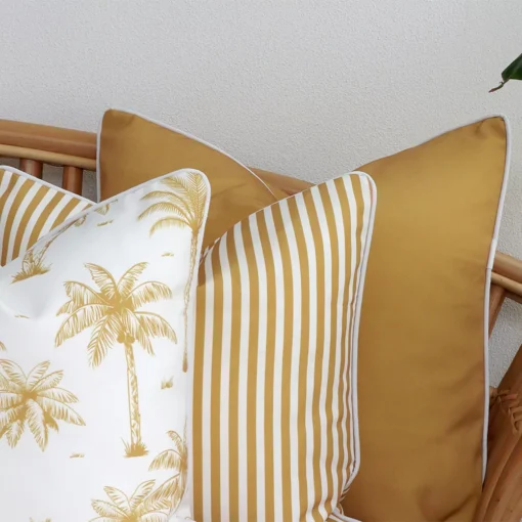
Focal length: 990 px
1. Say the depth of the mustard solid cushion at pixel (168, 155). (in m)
Approx. 1.459 m.
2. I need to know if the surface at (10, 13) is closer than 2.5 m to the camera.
Yes.
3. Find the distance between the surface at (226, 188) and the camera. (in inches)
Approx. 56.9 in.
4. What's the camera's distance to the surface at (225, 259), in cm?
Approx. 124.6 cm.
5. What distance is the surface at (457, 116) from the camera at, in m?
Approx. 1.604 m.
